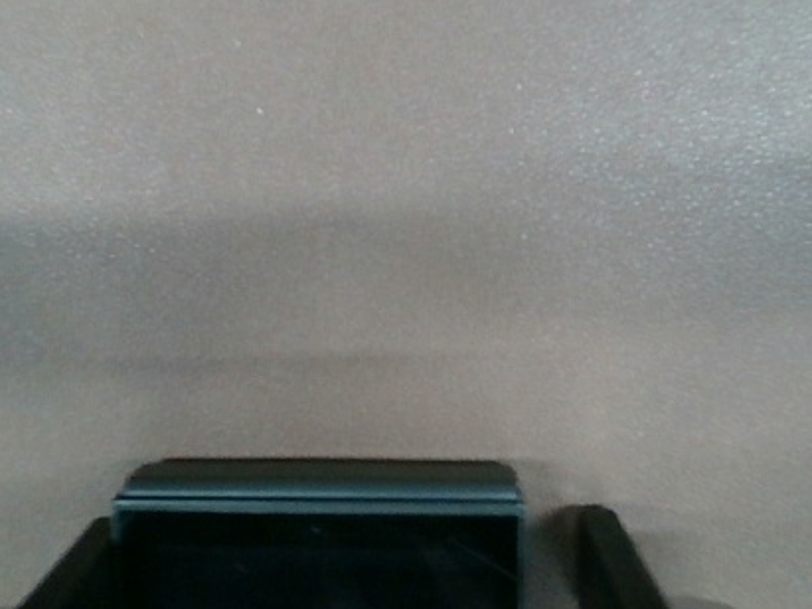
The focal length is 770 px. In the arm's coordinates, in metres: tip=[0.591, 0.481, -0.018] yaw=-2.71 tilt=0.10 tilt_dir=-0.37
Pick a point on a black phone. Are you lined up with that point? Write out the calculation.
Black phone: at (323, 606)
Spot straight below the gripper: (359, 528)
Error right in the picture ≈ -0.002 m
Error up in the picture ≈ 0.001 m
Picture right, in the arm's axes = (cos(yaw), sin(yaw)) = (cos(-2.71), sin(-2.71)) = (-0.908, -0.418)
Picture up, in the arm's axes = (-sin(yaw), cos(yaw)) = (0.418, -0.908)
Move = error right × picture right + error up × picture up = -0.002 × (-0.908, -0.418) + 0.001 × (0.418, -0.908) = (0.002, 0.000) m
New position = tip + move = (0.591, 0.481) + (0.002, 0.000) = (0.593, 0.481) m
Distance to move = √(0.002² + 0.000²) = 0.002 m
Lined up (within 0.02 m)? 0.002 < 0.02, so yes
